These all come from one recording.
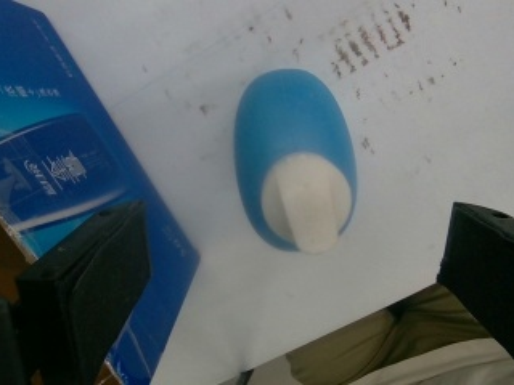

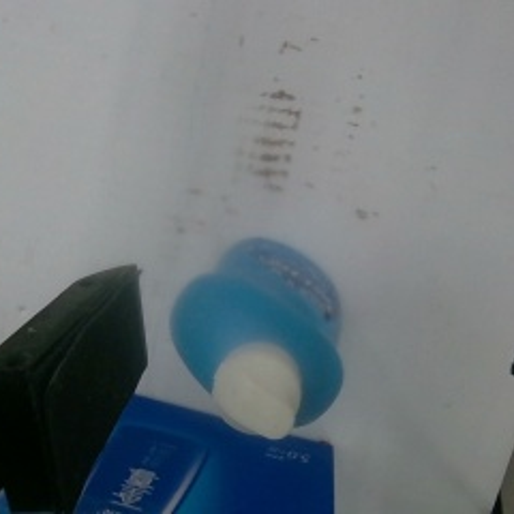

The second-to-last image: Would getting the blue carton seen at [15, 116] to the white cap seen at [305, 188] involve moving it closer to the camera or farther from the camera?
closer
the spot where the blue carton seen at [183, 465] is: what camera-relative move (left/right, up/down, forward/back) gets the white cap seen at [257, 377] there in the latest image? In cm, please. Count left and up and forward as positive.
5.8, -9.5, 14.0
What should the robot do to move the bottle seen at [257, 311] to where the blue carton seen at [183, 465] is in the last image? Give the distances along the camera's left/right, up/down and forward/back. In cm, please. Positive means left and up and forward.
5.6, -11.5, 10.9
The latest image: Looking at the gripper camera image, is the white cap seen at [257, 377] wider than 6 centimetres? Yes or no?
no
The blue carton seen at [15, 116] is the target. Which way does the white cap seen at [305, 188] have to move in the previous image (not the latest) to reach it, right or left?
left
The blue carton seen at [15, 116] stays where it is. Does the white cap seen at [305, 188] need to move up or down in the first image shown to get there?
up
